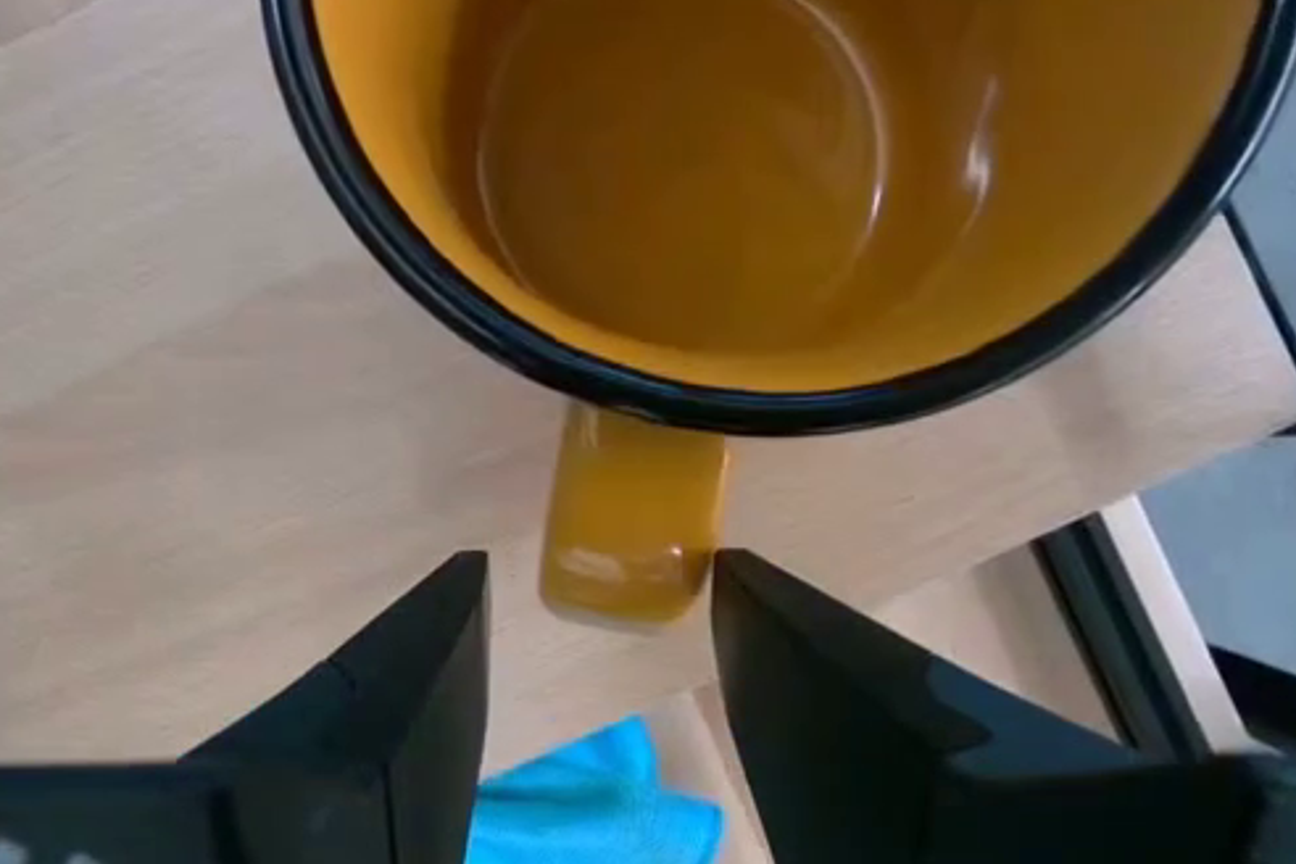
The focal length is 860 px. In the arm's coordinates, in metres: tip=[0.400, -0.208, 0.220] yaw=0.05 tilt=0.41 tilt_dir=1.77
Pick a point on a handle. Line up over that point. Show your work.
Handle: at (638, 472)
Going straight down, the gripper lands at: (610, 580)
Offset right in the picture ≈ 0.004 m
Offset up in the picture ≈ 0.015 m
Picture right, in the arm's axes = (cos(yaw), sin(yaw)) = (cos(0.05), sin(0.05)) = (0.999, 0.050)
Picture up, in the arm's axes = (-sin(yaw), cos(yaw)) = (-0.050, 0.999)
Move = offset right * picture right + offset up * picture up = 0.004 * (0.999, 0.050) + 0.015 * (-0.050, 0.999) = (0.003, 0.015) m
New position = tip + move = (0.400, -0.208) + (0.003, 0.015) = (0.403, -0.193) m
Length of the move = sqrt(0.003^2 + 0.015^2) = 0.015 m
Already lined up (within 0.02 m)? 0.015 < 0.02, so yes
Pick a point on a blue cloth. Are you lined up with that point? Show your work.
Blue cloth: at (586, 841)
Going straight down, the gripper lands at: (610, 580)
Offset right in the picture ≈ -0.004 m
Offset up in the picture ≈ -0.113 m
Picture right, in the arm's axes = (cos(yaw), sin(yaw)) = (cos(0.05), sin(0.05)) = (0.999, 0.050)
Picture up, in the arm's axes = (-sin(yaw), cos(yaw)) = (-0.050, 0.999)
Move = offset right * picture right + offset up * picture up = -0.004 * (0.999, 0.050) + (-0.113) * (-0.050, 0.999) = (0.002, -0.113) m
New position = tip + move = (0.400, -0.208) + (0.002, -0.113) = (0.402, -0.321) m
Length of the move = sqrt(0.002^2 + (-0.113)^2) = 0.113 m
Lined up (within 0.02 m)? 0.113 >= 0.02, so no
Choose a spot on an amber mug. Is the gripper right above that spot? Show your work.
Amber mug: at (773, 190)
Going straight down, the gripper lands at: (610, 580)
Offset right in the picture ≈ 0.031 m
Offset up in the picture ≈ 0.066 m
Picture right, in the arm's axes = (cos(yaw), sin(yaw)) = (cos(0.05), sin(0.05)) = (0.999, 0.050)
Picture up, in the arm's axes = (-sin(yaw), cos(yaw)) = (-0.050, 0.999)
Move = offset right * picture right + offset up * picture up = 0.031 * (0.999, 0.050) + 0.066 * (-0.050, 0.999) = (0.028, 0.067) m
New position = tip + move = (0.400, -0.208) + (0.028, 0.067) = (0.428, -0.141) m
Length of the move = sqrt(0.028^2 + 0.067^2) = 0.073 m
Lined up (within 0.02 m)? 0.073 >= 0.02, so no
